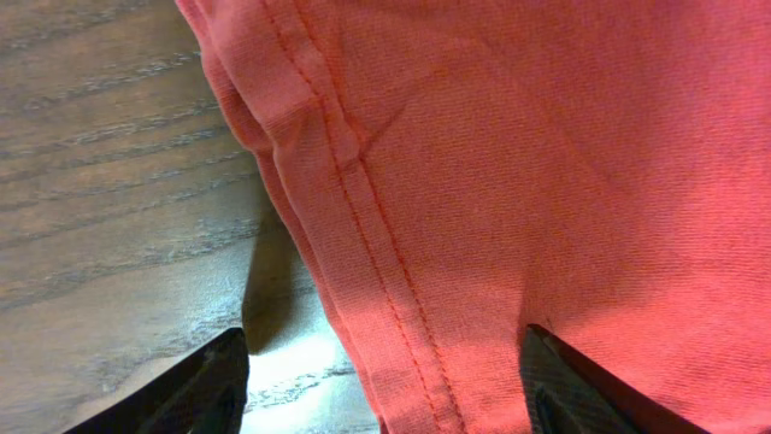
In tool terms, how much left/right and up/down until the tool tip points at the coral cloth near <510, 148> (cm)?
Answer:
2.8 right, 4.9 up
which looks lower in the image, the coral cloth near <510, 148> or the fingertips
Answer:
the fingertips
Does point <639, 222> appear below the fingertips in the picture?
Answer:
no
